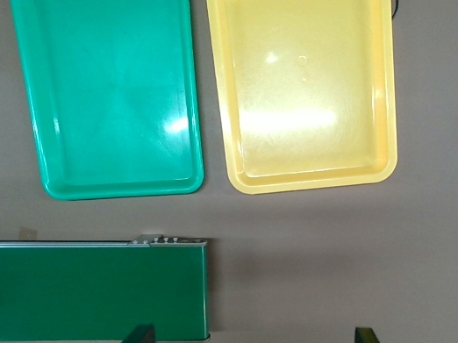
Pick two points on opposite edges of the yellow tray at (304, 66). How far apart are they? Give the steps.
Actual size ≈ 26.3 cm
Edge pixels: (219, 97), (393, 90)
Size in pixels = √((393 − 219)² + (97 − 90)²) = 174 px
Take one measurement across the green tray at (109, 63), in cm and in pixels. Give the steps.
Actual size ≈ 24.9 cm
Edge pixels: (29, 102), (194, 88)
Size in pixels = √((194 − 29)² + (102 − 88)²) = 166 px
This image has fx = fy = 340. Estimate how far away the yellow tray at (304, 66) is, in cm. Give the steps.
Depth = focal length × actual size ÷ size in pixels = 340 × 26.3 ÷ 174 = 51.4 cm
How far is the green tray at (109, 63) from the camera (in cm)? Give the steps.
Depth = focal length × actual size ÷ size in pixels = 340 × 24.9 ÷ 166 = 51.0 cm
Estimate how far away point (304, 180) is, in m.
0.537
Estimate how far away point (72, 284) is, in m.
0.503
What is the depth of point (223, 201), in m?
0.558
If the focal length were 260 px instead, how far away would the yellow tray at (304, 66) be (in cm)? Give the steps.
Depth = focal length × actual size ÷ size in pixels = 260 × 26.3 ÷ 174 = 39.3 cm
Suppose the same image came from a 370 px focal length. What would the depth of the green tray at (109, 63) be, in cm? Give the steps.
Depth = focal length × actual size ÷ size in pixels = 370 × 24.9 ÷ 166 = 55.5 cm
